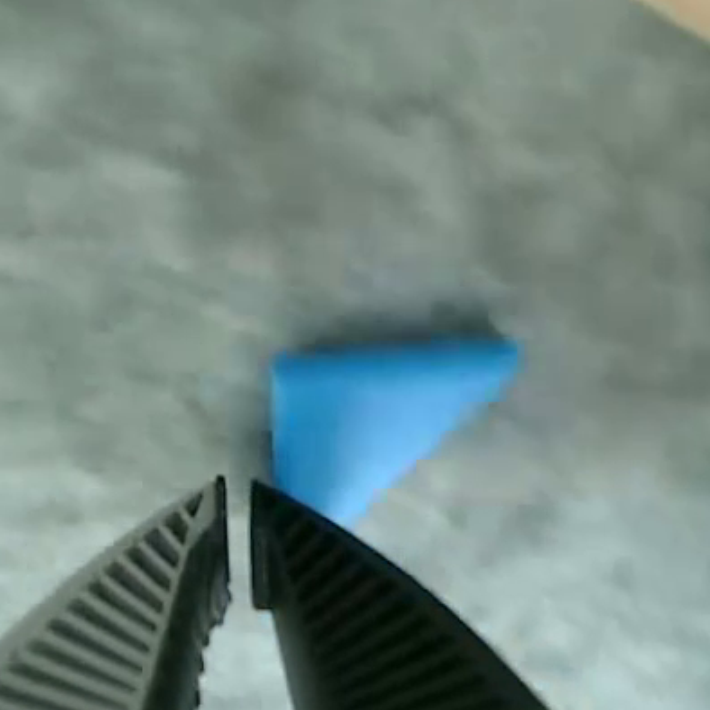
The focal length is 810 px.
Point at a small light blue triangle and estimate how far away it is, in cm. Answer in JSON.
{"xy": [379, 411], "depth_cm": 11.6}
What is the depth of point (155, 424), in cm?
11.7
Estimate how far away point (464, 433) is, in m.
0.127
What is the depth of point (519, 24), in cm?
9.7
